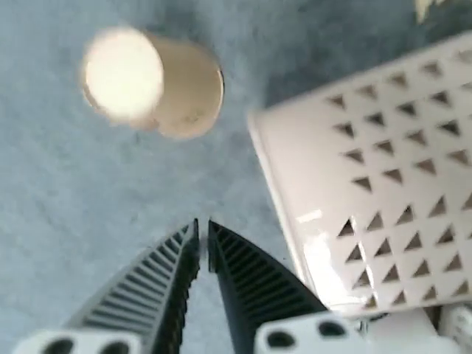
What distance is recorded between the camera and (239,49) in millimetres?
225

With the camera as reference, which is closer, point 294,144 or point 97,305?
point 97,305

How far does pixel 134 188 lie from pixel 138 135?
0.133 ft

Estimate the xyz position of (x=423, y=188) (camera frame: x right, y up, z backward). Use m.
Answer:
(0.098, -0.008, -0.170)

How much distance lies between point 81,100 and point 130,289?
0.192 m

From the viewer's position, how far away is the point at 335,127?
0.576 ft

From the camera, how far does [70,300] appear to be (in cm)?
30.0

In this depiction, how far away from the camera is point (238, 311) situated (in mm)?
84

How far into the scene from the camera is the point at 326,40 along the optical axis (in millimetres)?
214

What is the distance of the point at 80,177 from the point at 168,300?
0.204 meters

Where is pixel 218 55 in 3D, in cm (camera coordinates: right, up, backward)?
(-0.7, 8.0, -22.9)

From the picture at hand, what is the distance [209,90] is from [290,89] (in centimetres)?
5.4

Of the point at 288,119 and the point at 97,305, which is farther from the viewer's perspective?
the point at 288,119

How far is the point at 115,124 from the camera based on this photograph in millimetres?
243

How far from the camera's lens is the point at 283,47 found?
220 mm

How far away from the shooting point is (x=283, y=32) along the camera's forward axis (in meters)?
0.217

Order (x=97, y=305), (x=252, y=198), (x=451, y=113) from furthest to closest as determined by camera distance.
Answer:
1. (x=252, y=198)
2. (x=451, y=113)
3. (x=97, y=305)

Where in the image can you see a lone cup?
(158, 81)
